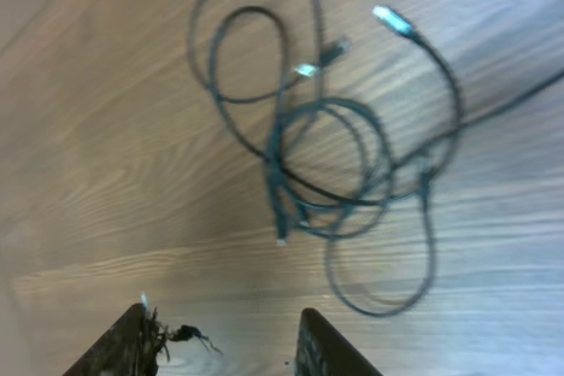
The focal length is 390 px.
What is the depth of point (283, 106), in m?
0.382
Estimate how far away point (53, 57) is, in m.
0.566
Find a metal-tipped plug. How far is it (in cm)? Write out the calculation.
Location: (393, 21)
Endpoints: (376, 7), (412, 35)
Size in the image = sqrt((412 - 376)^2 + (35 - 7)^2) = 46 px
Physical size: about 3.7 cm
Distance from the camera = focal length * physical size / size in the image = 390 * 3.7 / 46 = 31.4 cm
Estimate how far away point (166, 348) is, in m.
0.573
